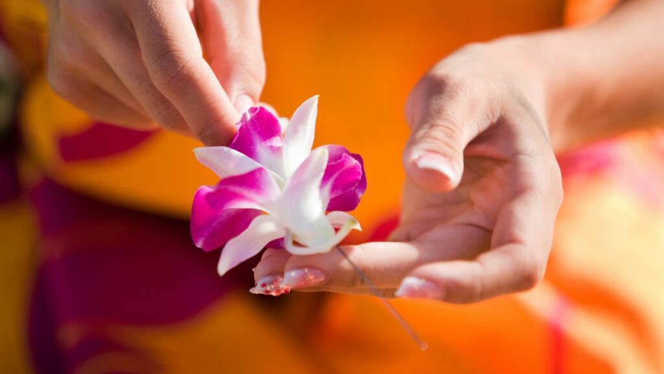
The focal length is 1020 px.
How far apart, point to point, are the lei needle at <386, 303> and the flower petal at <306, 201>?
51 millimetres

How far apart, point to point, are the spot at pixel <244, 201> and the orchid flower at <276, 189>?
12 millimetres

How far apart, point to point, are the spot at pixel <525, 315> and the spot at pixel <306, 176>?
192 millimetres

Quick sanity check: the spot at pixel <525, 315> more than 600 millimetres out from the camera? Yes or no?
no

Depth to the lei needle, please.
357 millimetres

Checking: how far is the orchid flower at <276, 189> from my camera right now?
339 millimetres

What distance separates the flower petal at <306, 201> from the camera?
333 millimetres

the camera and the spot at pixel <520, 264> more than 520 millimetres apart? Yes or no?
no

